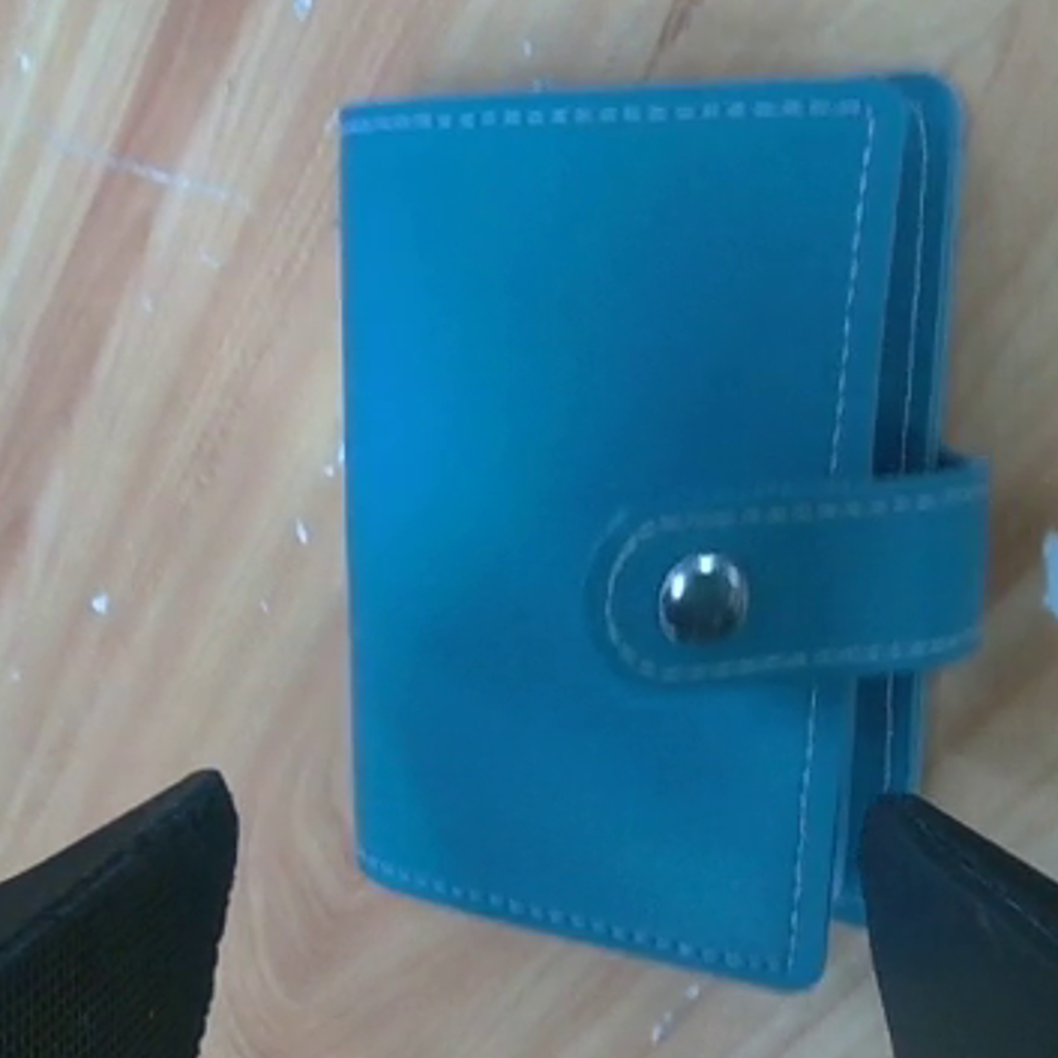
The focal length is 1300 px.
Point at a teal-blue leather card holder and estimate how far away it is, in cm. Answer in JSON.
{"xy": [669, 537], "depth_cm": 13.2}
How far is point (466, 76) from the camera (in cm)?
17.4
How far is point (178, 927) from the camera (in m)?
0.128
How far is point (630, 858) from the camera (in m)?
0.163
